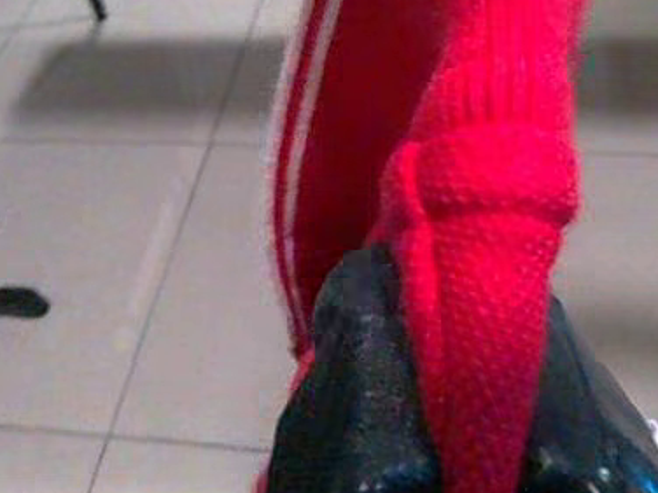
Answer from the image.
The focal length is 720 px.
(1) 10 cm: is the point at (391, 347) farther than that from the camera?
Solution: no
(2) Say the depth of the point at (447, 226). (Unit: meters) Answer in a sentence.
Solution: Looking through the camera, the point at (447, 226) is about 0.062 m away.
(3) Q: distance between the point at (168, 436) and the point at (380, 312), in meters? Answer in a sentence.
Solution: The estimated distance from the point at (380, 312) to the point at (168, 436) is 0.936 m.
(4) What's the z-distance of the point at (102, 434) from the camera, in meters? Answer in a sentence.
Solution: The estimated depth of the point at (102, 434) from the camera is 0.958 m.
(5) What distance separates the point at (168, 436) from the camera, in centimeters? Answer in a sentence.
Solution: Relative to the camera, the point at (168, 436) sits at a depth of 94.6 cm.
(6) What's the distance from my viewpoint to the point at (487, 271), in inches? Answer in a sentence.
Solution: From the lens, the point at (487, 271) is about 2.3 in away.
